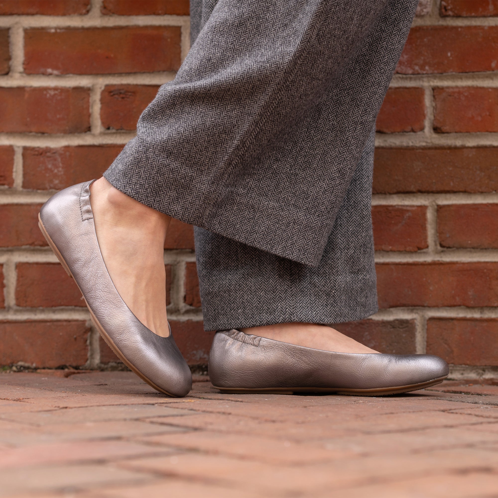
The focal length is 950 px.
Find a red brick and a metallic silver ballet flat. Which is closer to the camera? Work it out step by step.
Red brick: pixel (102, 49), depth ≈ 119.9 cm
Metallic silver ballet flat: pixel (314, 369), depth ≈ 100.9 cm
Comparison: 100.9 < 119.9
Closer: metallic silver ballet flat
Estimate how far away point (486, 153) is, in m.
1.180
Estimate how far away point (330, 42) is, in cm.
92.9
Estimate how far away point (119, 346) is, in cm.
93.5
